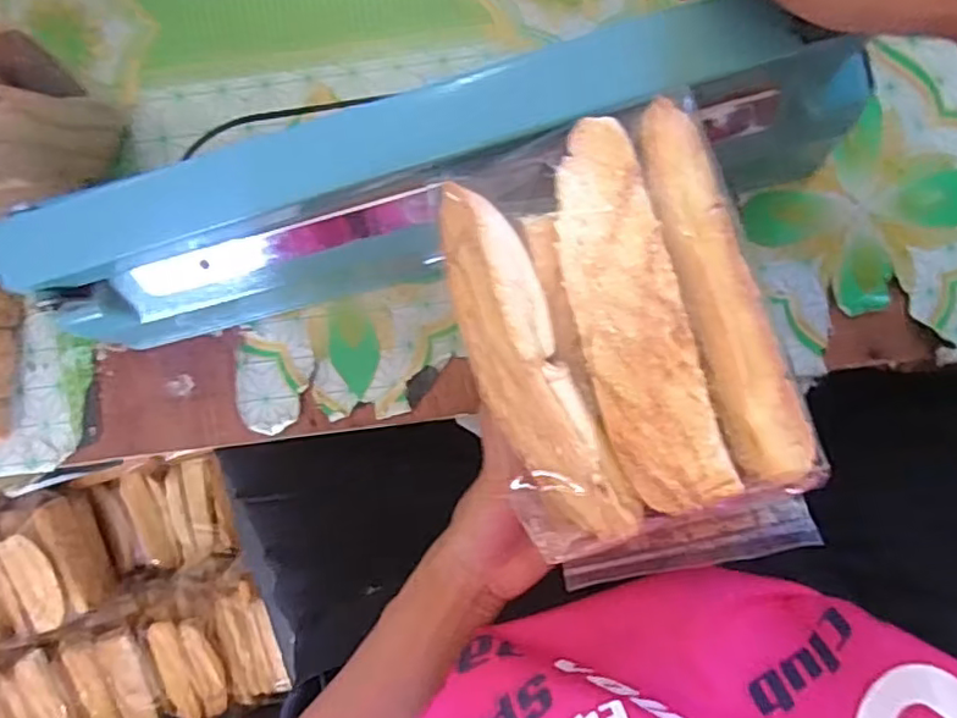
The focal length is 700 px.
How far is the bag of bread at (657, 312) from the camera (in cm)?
26.0
